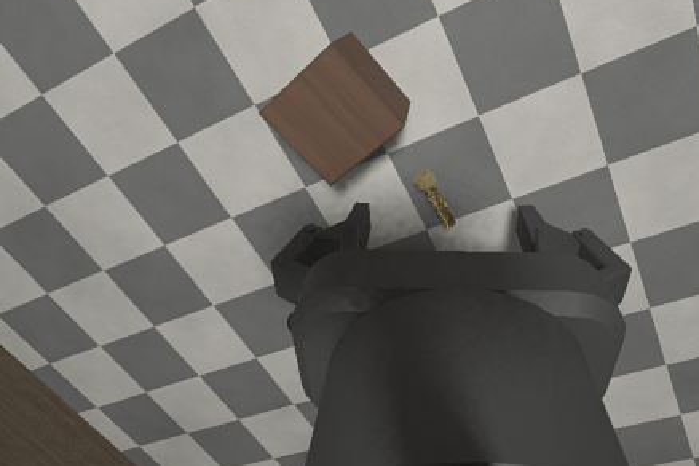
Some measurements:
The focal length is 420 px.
The Euclidean distance from the gripper fingertips to the bolt is 11mm.
In this camera frame, the fingers aim at the cube once they move up.
Per the wrist feed, pointing the jaws at the spot at x=115, y=244 needs a move down.
Projected onto the approach axis, the distance from the fingertips to the spot at x=115, y=244 comes to 20mm.
Distance from the claw tips to the spot at x=224, y=455 is estimated at 261mm.
With the gripper as reference, the cube sits to the left.
Centering the tool tip on the spot at x=115, y=244 calls for a sideways translation of 174mm to the left.
